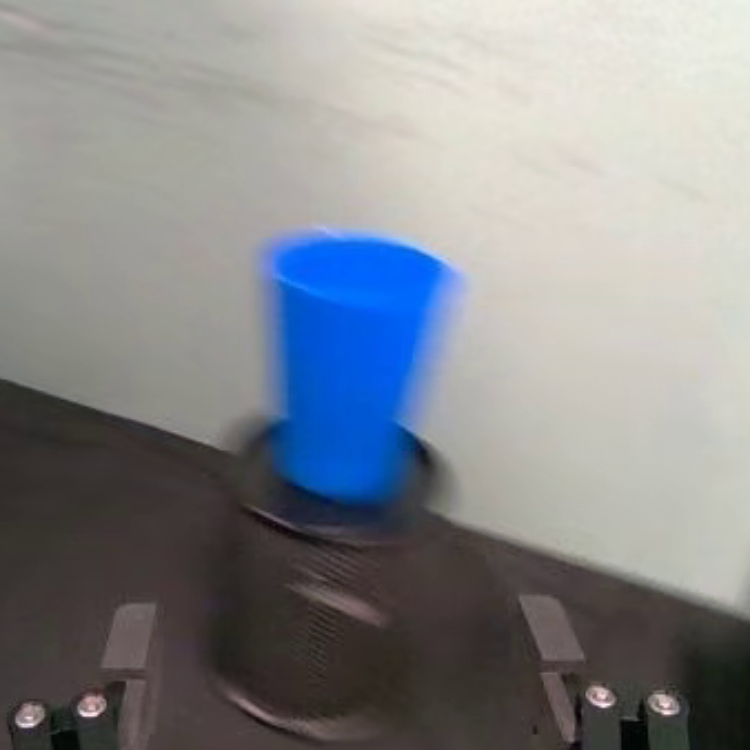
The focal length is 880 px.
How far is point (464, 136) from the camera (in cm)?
68.3
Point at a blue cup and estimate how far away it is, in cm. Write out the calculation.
Pixel: (329, 431)
Endpoints: (304, 489), (367, 235)
Span in the image = sqrt((367 - 304)^2 + (489 - 235)^2) = 262 px
Real span ≈ 9.6 cm
Distance = focal length * real span / span in the image = 880 * 9.6 / 262 = 32.2 cm
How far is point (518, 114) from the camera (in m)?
0.662
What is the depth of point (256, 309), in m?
0.823
